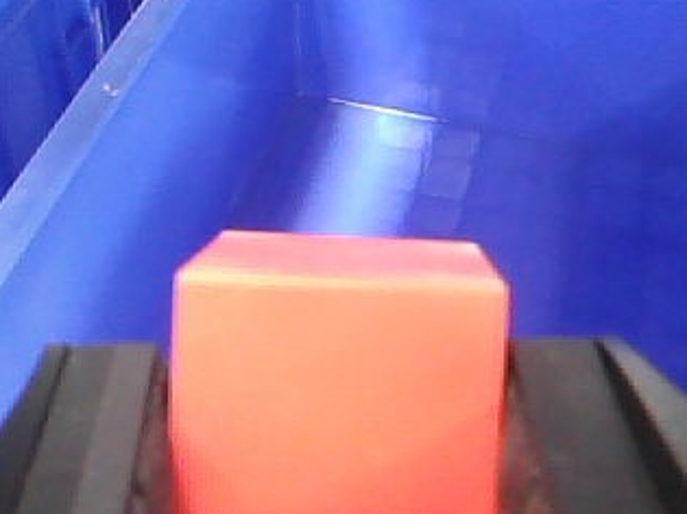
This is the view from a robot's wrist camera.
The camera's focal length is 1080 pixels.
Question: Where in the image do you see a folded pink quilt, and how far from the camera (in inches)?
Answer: I'd need a view that shows the folded pink quilt, and this one doesn't.

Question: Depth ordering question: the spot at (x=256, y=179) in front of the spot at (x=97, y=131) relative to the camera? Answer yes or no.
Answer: No

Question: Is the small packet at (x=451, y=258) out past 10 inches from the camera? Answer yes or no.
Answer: This image doesn't seem to have a small packet in it.

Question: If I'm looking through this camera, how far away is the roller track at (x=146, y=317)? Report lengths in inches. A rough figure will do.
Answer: There isn't a roller track in this view.

